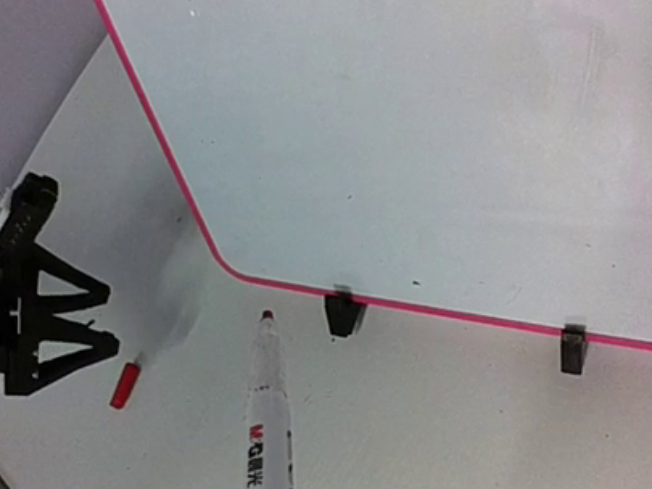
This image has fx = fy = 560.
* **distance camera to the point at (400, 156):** 28.2 centimetres
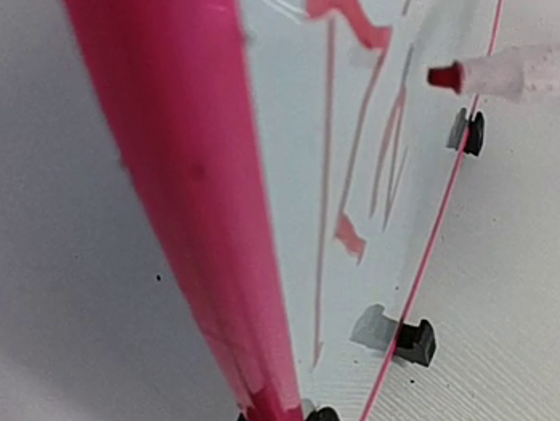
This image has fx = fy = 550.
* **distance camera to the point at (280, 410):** 7.3 centimetres
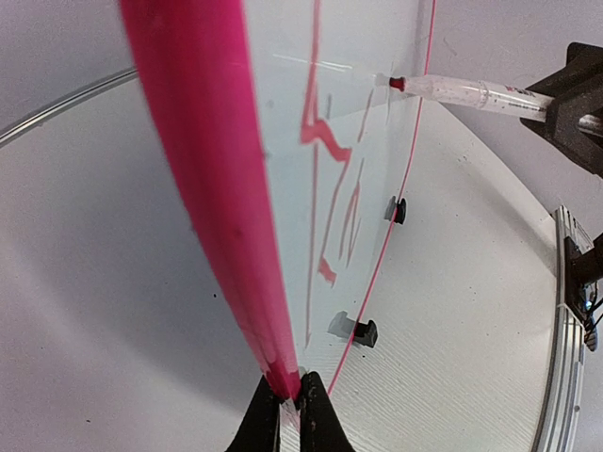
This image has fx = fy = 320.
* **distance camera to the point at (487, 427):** 26.1 centimetres
